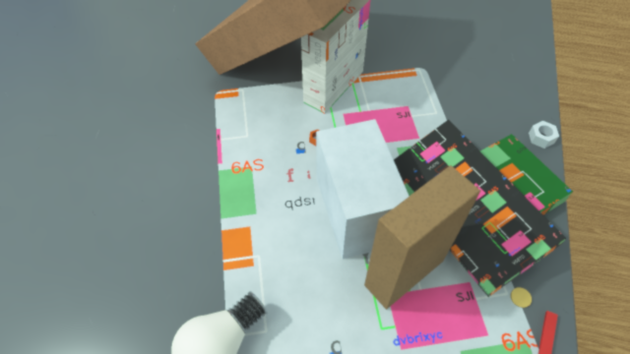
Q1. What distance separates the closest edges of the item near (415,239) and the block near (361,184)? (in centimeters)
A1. About 1 centimeter

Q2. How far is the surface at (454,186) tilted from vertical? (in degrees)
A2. About 90°

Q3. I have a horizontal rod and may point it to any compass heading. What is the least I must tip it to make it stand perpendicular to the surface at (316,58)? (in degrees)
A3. About 0°

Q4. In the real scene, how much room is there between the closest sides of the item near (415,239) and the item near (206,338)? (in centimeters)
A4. About 9 centimeters

